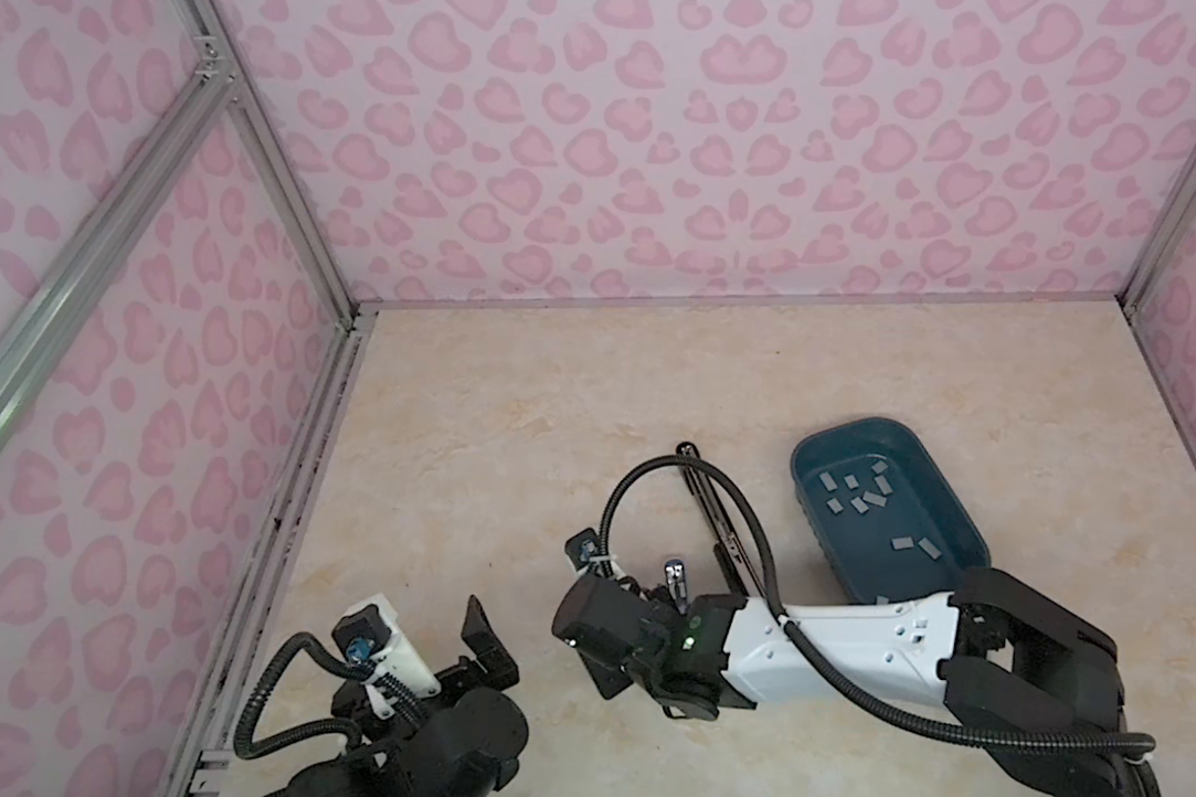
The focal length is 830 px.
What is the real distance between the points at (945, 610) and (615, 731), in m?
0.460
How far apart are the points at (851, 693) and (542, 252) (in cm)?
85.4
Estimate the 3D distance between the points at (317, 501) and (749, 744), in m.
0.602
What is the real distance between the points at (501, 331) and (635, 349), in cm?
20.3
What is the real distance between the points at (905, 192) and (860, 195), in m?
0.060
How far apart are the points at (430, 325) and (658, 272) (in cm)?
34.6
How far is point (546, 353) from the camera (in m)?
1.188
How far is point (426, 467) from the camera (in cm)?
105.3
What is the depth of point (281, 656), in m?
0.502
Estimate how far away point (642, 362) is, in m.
1.164
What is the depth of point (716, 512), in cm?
98.2
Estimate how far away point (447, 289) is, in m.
1.253
